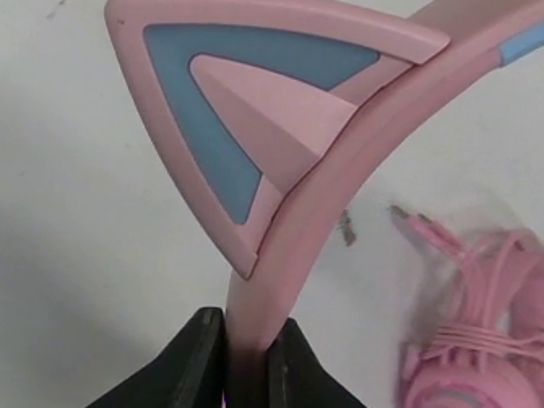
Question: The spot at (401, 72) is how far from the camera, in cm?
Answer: About 10.5 cm.

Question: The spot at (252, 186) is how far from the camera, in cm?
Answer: About 11.1 cm.

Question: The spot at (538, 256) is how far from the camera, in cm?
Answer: About 51.3 cm.

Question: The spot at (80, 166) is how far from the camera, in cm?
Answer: About 35.0 cm.

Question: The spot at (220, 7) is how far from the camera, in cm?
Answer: About 10.1 cm.

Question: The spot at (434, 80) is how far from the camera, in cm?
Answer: About 10.4 cm.

